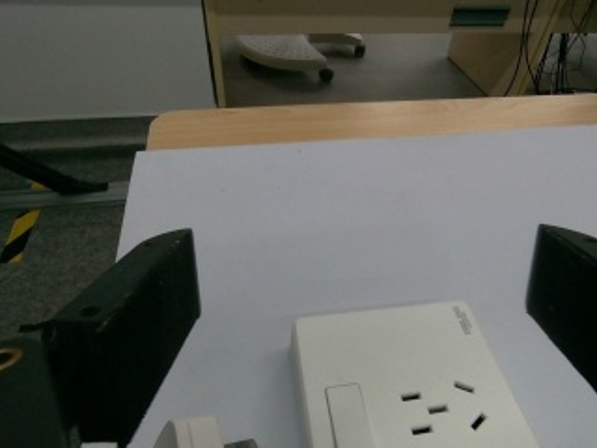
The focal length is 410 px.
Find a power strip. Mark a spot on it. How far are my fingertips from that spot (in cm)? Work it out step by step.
Where the fingertips would meet: pixel (357, 247), depth ≈ 11.2 cm
Power strip: pixel (403, 387), depth ≈ 16.4 cm
Ahead = object depth − fingertip depth = 16.4 − 11.2 = 5.2 cm
Right of the fingertips ≈ 2.4 cm
Down from the fingertips ≈ 6.0 cm
Distance = √(ahead² + right² + down²) = √(5.2² + 2.4² + 6.0²) = 8.3 cm
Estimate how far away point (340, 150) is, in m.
0.32
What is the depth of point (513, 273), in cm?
24.3
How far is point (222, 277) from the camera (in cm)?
22.7
